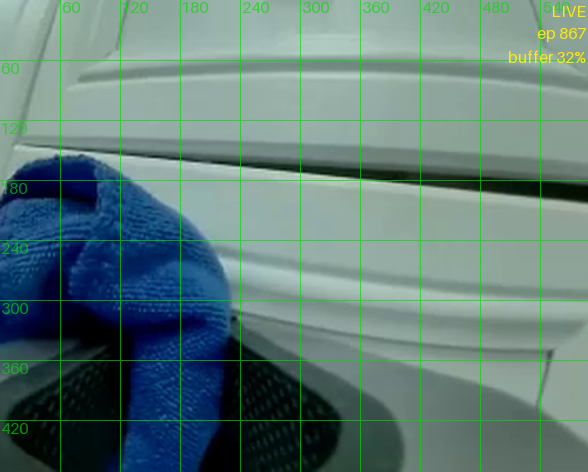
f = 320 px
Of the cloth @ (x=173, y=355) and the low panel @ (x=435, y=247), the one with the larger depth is the low panel.
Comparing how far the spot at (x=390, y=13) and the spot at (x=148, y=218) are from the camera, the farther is the spot at (x=390, y=13).
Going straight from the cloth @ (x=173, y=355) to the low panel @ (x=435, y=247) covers 84 mm.
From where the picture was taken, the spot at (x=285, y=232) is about 107 mm away.
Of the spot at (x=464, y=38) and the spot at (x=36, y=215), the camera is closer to the spot at (x=36, y=215).
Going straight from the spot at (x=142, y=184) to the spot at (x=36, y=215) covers 48 mm.
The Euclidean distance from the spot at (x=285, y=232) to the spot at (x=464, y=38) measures 103 mm.
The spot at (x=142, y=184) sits 110 mm from the camera.
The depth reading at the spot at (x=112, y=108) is 112 mm.
